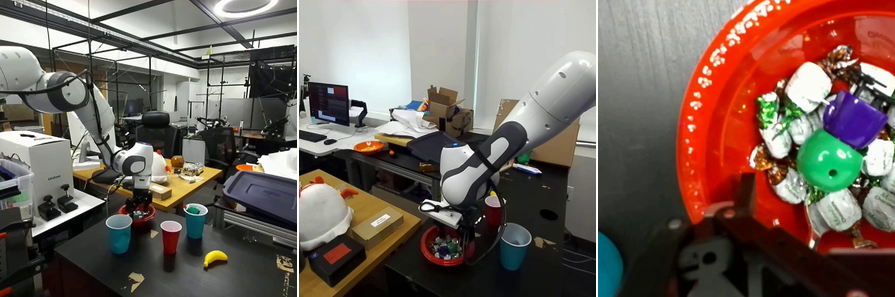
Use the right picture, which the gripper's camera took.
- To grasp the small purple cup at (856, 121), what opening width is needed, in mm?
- approx. 29 millimeters
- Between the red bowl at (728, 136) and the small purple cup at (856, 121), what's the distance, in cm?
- approx. 6.4 centimeters
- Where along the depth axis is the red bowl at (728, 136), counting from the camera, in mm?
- approx. 154 millimeters
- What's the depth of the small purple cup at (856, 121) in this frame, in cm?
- approx. 14.5 centimeters
